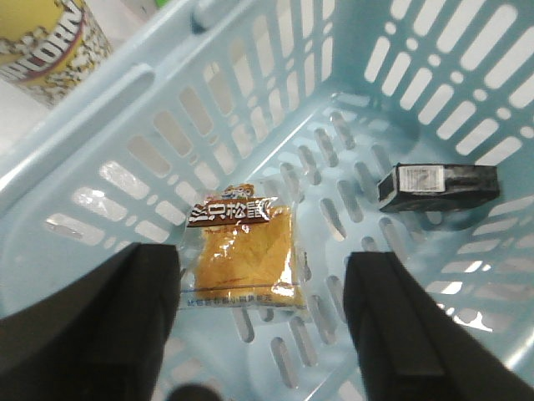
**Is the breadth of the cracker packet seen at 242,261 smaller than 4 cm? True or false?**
False.

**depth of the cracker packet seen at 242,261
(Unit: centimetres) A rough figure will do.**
~29 cm.

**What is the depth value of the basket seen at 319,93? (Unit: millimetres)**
~363 mm.

